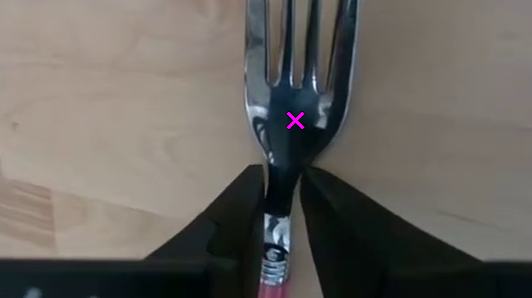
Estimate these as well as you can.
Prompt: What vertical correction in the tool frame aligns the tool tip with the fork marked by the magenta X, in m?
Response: 0.020 m up.

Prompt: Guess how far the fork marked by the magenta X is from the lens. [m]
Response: About 0.095 m.

